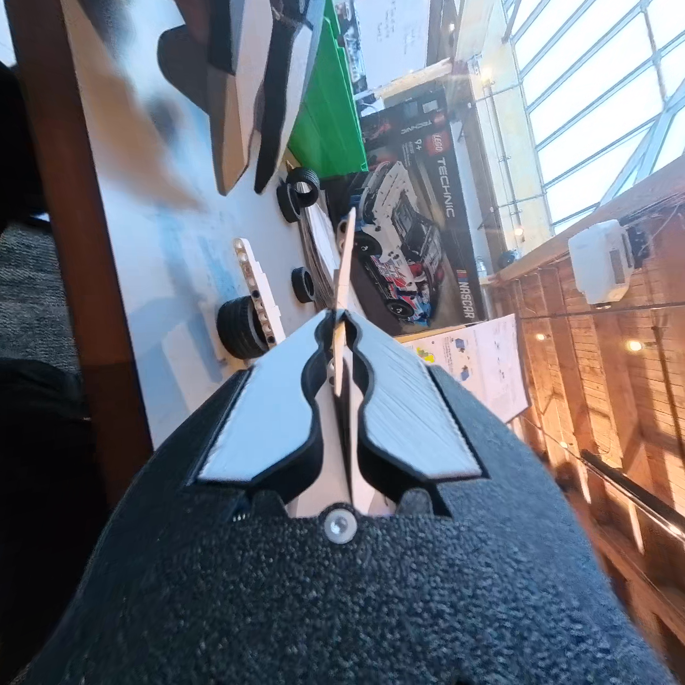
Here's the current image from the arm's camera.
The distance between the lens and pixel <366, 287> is 600 millimetres.
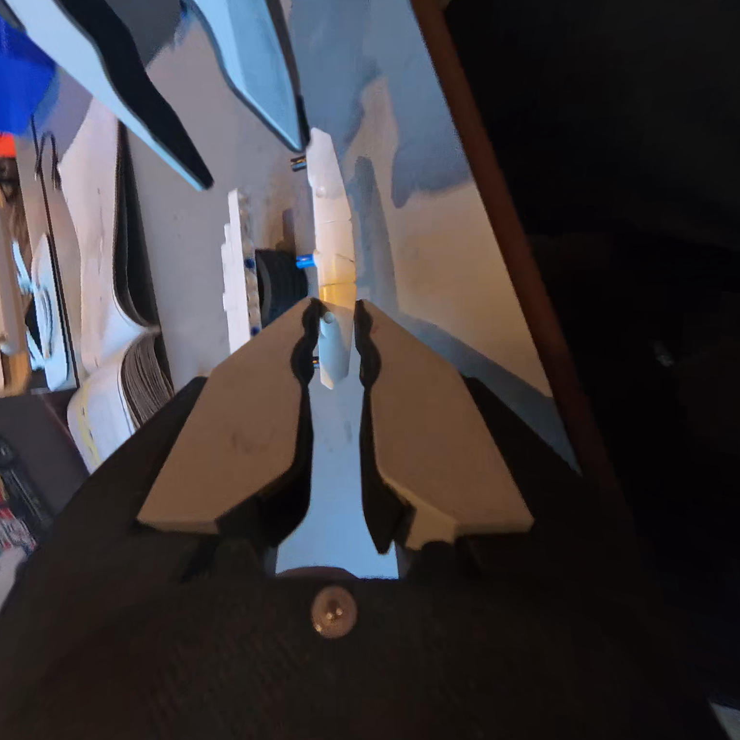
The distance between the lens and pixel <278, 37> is 96 millimetres.
